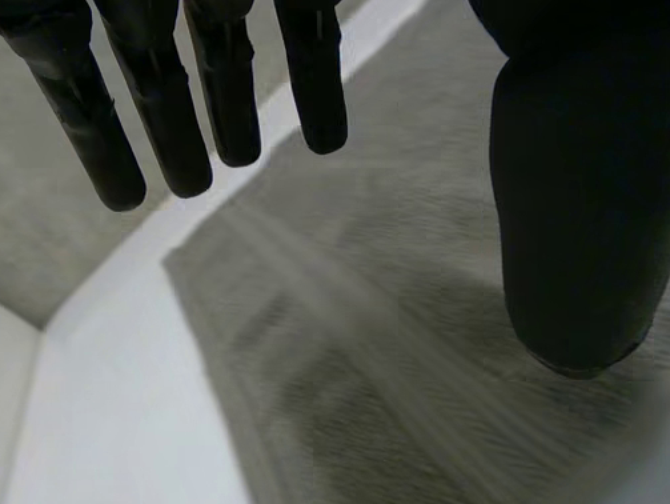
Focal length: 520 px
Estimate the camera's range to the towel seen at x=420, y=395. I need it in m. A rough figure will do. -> 0.20 m.
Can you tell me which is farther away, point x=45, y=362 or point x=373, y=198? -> Point x=45, y=362.
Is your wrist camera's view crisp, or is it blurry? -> Somewhat blurry
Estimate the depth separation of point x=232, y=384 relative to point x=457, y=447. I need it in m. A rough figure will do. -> 0.11 m.
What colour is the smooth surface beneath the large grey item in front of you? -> White
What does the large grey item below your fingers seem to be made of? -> Fabric, like towelling
